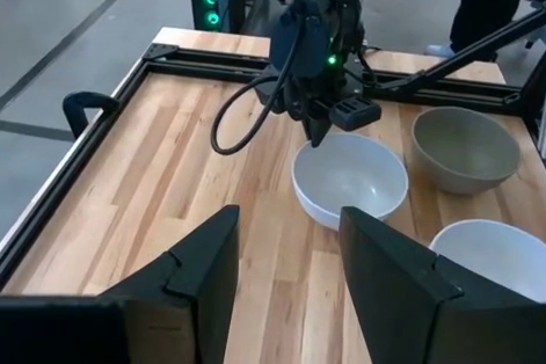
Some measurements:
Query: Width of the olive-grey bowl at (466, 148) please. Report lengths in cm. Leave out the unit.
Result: 15.1
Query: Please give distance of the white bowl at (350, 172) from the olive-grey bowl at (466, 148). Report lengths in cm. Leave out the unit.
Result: 19.8
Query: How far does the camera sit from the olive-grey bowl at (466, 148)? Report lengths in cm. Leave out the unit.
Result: 58.5
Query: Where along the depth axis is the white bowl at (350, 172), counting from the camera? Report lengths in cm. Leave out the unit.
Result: 54.8
